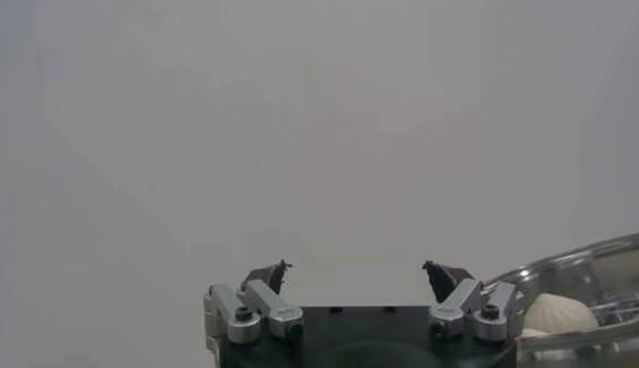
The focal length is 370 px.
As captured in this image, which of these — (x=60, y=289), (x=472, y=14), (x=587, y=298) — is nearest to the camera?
(x=587, y=298)

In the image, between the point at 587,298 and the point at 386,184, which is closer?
the point at 587,298

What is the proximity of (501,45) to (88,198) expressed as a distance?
0.81 meters

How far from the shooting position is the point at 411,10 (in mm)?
711

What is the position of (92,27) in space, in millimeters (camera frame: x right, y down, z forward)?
(-386, -265, 646)

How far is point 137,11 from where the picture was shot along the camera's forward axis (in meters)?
0.66

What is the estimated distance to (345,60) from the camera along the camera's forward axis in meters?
0.68

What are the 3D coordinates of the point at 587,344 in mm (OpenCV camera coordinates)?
(174, 104, 231)

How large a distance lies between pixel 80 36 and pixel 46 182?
0.25 meters

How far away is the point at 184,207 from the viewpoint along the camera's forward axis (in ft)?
2.06

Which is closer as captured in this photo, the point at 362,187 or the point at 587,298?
the point at 587,298

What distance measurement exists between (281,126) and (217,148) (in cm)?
11.5

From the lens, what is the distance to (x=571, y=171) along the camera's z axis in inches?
27.64

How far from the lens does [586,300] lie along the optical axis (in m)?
0.43

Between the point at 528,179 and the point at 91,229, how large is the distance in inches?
30.54

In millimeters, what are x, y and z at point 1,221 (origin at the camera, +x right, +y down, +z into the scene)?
(-496, 58, 600)

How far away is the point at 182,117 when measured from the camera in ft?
2.11

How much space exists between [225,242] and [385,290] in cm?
28.2

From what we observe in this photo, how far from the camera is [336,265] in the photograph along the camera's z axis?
63.5cm

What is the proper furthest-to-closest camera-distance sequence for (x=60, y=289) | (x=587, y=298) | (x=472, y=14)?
(x=472, y=14) → (x=60, y=289) → (x=587, y=298)

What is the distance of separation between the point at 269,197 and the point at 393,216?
218mm

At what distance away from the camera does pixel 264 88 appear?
66.3cm

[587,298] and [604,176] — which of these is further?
[604,176]
